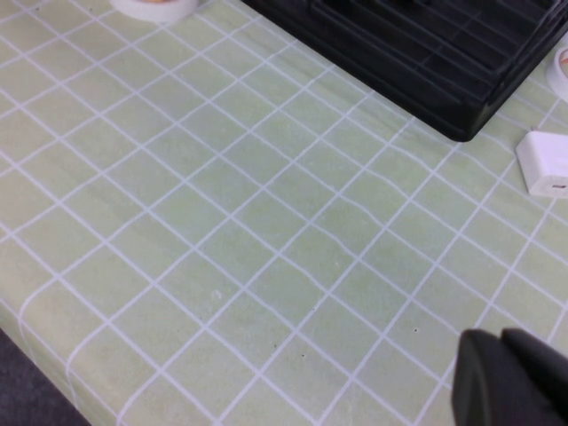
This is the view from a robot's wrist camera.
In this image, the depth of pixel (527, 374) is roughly 4 inches.
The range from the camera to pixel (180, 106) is 18 inches.
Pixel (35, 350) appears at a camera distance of 14 inches.
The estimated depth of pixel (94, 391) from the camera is 13 inches.
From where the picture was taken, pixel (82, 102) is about 18 inches away.
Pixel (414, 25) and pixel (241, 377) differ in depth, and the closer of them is pixel (241, 377).
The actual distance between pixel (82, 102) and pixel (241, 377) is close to 10 inches.
